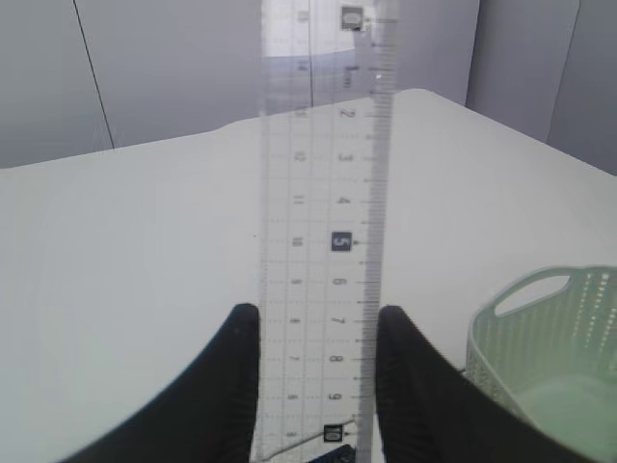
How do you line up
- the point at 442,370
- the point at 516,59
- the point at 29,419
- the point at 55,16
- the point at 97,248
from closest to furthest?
the point at 442,370 < the point at 29,419 < the point at 97,248 < the point at 55,16 < the point at 516,59

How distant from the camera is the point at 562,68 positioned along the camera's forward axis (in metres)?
0.906

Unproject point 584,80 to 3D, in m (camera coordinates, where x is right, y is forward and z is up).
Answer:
(0.502, 0.874, 0.246)

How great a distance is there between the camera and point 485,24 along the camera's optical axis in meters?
1.050

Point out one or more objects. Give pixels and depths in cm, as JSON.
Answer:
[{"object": "ruler", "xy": [323, 242], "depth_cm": 10.8}]

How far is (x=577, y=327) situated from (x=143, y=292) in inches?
14.82

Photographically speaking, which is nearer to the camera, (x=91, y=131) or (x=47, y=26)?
(x=47, y=26)

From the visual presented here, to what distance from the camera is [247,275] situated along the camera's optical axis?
0.481 meters

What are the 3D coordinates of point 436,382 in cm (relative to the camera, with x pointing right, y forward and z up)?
(2.2, 8.3, -2.9)

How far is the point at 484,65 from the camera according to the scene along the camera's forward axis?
1.086m

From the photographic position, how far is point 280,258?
4.29 inches

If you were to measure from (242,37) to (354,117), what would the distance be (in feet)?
2.734

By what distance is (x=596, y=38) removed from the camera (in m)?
0.833

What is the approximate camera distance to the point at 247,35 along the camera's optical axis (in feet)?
2.854

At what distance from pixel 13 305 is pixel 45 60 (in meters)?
0.479

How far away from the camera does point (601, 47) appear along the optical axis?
0.828 meters

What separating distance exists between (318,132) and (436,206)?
1.642 feet

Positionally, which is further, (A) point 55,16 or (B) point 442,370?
(A) point 55,16
